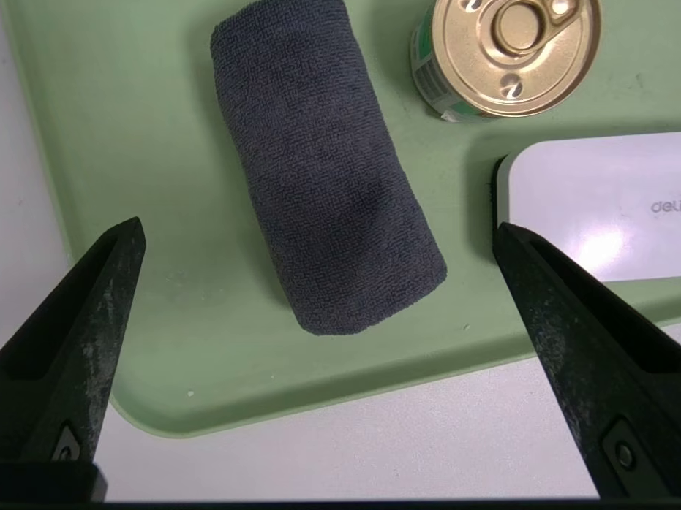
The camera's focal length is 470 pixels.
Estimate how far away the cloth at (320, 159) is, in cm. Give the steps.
Actual span ≈ 5.7 cm
Opposite edges: (248, 187), (388, 133)
Apparent span = √((388 − 248)² + (187 − 133)²) = 150 px
Depth = focal length × actual span / apparent span = 470 × 5.7 / 150 = 17.9 cm
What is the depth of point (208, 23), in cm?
20.6
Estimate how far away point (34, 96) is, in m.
0.206
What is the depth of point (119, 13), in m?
0.203
